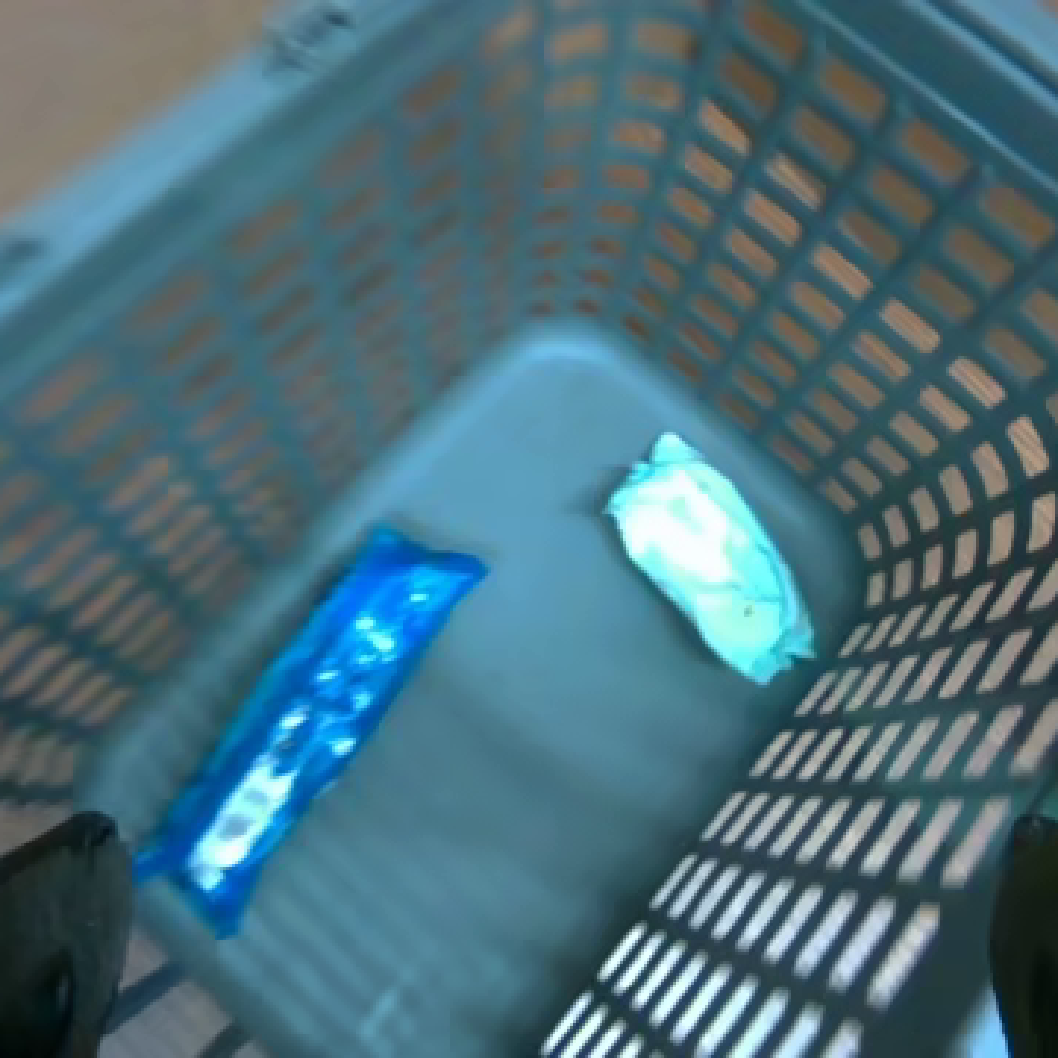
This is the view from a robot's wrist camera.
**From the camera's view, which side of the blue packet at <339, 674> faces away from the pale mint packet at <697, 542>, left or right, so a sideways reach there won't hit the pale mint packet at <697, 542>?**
left

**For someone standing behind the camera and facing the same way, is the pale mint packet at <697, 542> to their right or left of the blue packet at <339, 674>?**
right

